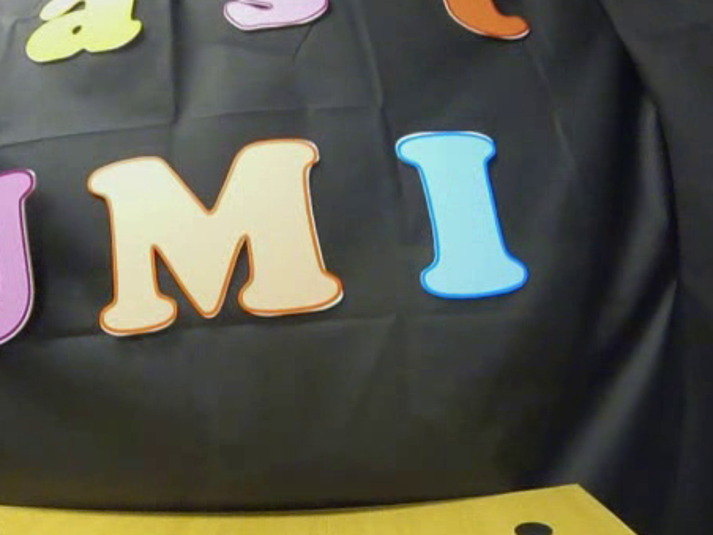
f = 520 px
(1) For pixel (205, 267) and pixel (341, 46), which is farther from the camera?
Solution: pixel (341, 46)
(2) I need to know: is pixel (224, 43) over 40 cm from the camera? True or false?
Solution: true
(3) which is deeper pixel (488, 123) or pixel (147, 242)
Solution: pixel (488, 123)
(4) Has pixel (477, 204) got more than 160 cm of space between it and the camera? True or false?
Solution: false
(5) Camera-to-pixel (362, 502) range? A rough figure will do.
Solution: ~70 cm
